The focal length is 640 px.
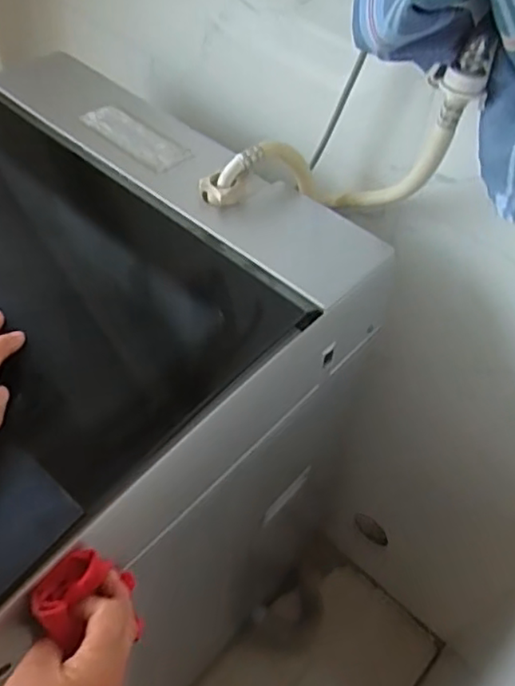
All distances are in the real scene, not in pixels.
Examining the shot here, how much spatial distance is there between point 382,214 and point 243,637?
91.6 cm

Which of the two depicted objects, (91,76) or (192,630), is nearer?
(91,76)

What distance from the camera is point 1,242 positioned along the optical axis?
2.609ft

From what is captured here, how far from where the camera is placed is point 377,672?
1.22 m

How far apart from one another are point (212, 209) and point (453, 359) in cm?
35.7

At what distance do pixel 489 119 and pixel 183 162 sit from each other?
1.077 feet

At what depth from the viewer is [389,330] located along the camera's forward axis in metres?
0.82

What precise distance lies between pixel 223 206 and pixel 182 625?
0.71 metres

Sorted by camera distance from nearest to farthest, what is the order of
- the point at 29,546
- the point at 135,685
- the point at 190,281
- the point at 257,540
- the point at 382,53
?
the point at 29,546, the point at 382,53, the point at 190,281, the point at 135,685, the point at 257,540

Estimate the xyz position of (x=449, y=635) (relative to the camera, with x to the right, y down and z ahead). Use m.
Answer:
(0.362, 0.552, 1.202)

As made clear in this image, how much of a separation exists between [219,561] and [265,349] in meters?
0.65

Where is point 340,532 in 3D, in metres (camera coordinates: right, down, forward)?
(0.170, 0.388, 1.303)

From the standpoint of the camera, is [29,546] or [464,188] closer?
[29,546]

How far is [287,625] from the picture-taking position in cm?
127.4

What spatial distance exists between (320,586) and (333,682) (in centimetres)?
17.7

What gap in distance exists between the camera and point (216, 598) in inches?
42.31

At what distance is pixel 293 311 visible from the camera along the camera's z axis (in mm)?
542

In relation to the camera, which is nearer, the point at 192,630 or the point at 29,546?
the point at 29,546

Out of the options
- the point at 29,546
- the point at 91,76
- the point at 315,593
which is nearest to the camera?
the point at 29,546

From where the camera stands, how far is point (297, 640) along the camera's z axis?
126.1 centimetres

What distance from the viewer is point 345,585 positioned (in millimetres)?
1317

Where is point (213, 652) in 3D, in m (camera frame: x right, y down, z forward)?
(-0.075, 0.530, 1.094)

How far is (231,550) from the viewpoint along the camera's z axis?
1081 millimetres
